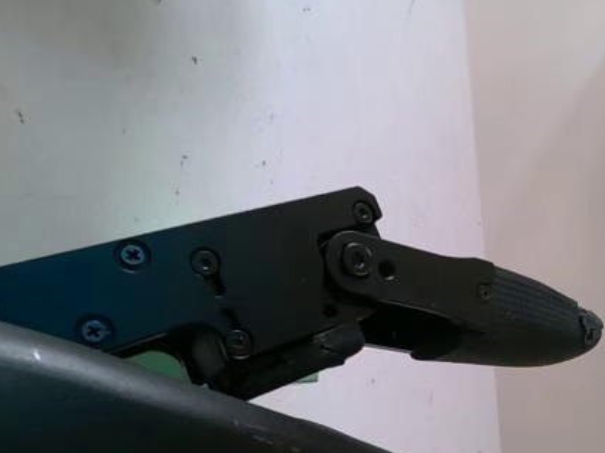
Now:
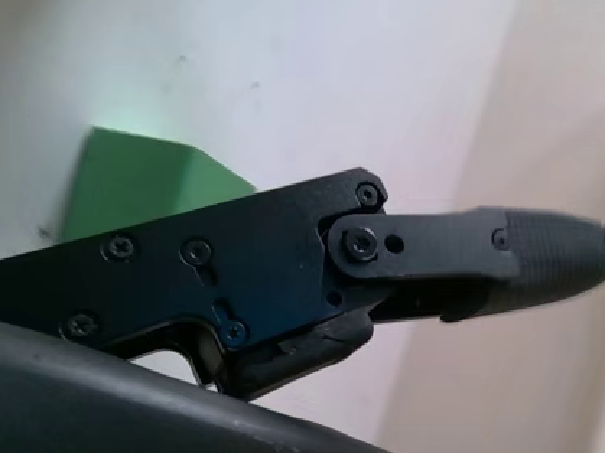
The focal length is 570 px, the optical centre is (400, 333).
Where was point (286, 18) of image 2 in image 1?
[263, 94]
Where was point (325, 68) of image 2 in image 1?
[316, 134]
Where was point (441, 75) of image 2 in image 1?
[421, 111]
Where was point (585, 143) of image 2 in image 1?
[582, 122]
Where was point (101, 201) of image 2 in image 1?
hidden
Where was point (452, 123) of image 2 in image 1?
[448, 153]
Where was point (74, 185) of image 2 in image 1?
hidden
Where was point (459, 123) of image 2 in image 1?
[455, 151]
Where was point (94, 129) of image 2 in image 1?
hidden
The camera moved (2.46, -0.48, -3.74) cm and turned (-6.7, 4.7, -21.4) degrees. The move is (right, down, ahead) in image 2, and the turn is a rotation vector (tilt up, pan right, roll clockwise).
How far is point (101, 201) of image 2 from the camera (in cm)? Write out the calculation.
In image 1: hidden, so can't triangulate
Estimated depth ≈ 21.0 cm
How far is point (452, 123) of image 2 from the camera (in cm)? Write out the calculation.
In image 1: (448, 153)
Lens distortion: small
Corrected for the turn = (448, 153) rotated by (6.7, -4.7, 21.4) degrees = (480, 103)
Parallax in x = 480 - 452 = 28 px
Pixels from centre = 480 - 400 = 80 px
Depth = (focal length × move right - pixels from centre × move ahead) / parallax = (570 × 2.46 - 80 × (-3.74)) / 28 = (1402.2 - (-299.2)) / 28 = 1701.4 / 28 = 60.8 cm
